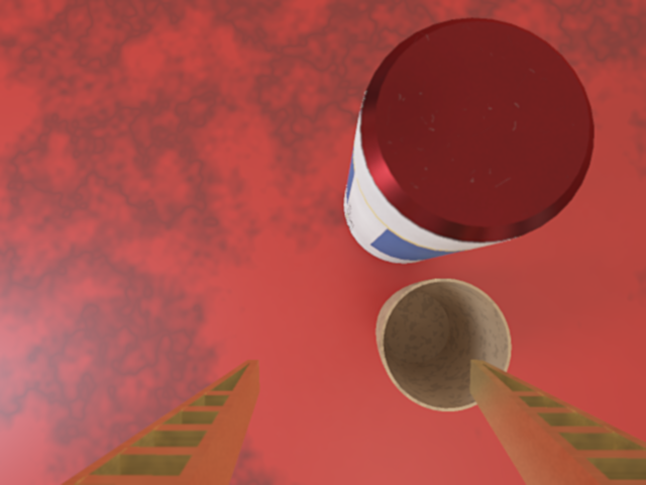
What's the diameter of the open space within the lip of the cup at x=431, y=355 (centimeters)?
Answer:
5.0
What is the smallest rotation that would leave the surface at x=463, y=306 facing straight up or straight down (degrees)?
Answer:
84
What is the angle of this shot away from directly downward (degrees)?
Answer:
6
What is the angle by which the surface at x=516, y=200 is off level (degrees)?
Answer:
0
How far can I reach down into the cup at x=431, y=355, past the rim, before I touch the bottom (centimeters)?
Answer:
5.9
